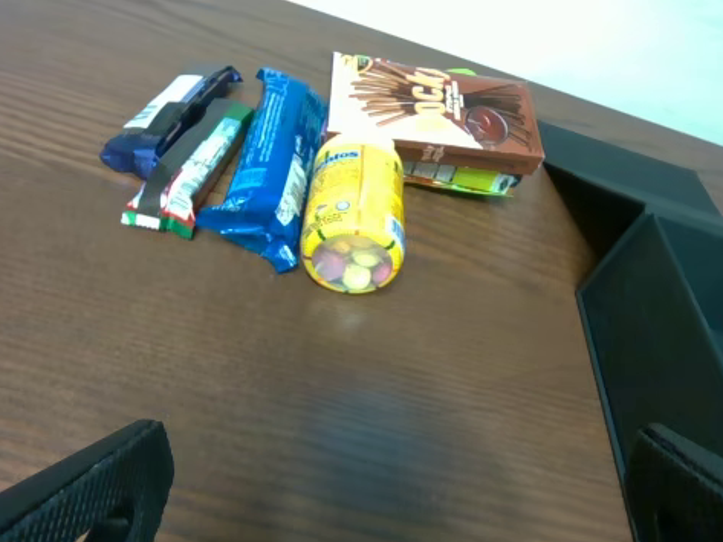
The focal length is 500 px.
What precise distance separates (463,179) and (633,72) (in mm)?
376

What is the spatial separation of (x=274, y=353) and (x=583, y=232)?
275 millimetres

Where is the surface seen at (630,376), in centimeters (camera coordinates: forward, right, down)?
(27.0, 15.2, 6.0)

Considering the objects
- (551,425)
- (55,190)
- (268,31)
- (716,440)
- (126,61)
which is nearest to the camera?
(716,440)

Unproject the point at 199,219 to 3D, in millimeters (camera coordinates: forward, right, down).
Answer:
(268, -85, -27)

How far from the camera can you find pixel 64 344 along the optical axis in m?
0.234

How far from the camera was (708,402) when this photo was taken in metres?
0.218

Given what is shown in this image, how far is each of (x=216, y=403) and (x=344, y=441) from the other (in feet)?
0.202

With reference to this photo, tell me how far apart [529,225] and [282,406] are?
24.5 centimetres

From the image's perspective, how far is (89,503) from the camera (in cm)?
7.5

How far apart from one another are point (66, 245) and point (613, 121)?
1.860 feet

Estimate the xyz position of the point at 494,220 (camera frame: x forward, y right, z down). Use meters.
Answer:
(0.376, 0.103, -0.039)

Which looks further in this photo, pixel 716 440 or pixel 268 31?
pixel 268 31

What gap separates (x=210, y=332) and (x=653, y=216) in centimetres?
26.1

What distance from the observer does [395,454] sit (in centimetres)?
23.5

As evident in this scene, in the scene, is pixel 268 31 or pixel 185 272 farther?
pixel 268 31

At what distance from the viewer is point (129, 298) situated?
0.842 ft

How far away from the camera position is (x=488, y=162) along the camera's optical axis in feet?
1.092

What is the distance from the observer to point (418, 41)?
0.566 meters

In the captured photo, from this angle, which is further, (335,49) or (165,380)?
(335,49)

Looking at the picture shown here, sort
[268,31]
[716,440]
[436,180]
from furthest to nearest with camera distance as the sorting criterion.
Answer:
[268,31] > [436,180] > [716,440]

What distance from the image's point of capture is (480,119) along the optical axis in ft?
1.082

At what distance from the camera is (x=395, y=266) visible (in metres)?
0.274
